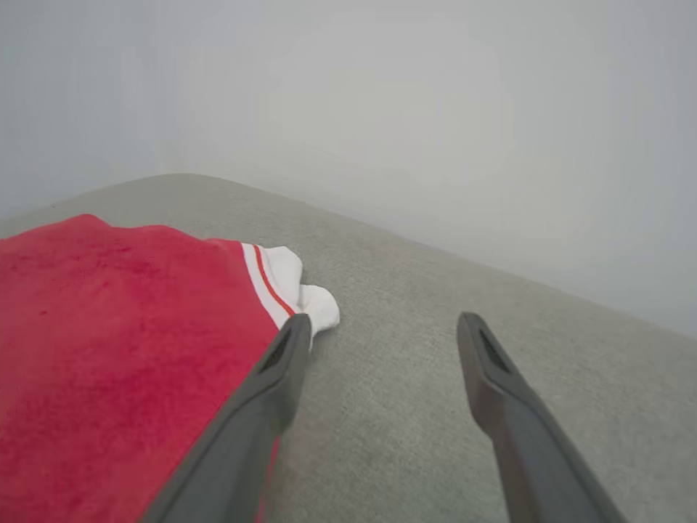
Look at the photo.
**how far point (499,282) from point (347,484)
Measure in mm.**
236 mm

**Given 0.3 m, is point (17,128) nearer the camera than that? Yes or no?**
no

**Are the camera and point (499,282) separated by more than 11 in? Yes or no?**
yes

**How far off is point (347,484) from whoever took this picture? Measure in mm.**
181 mm

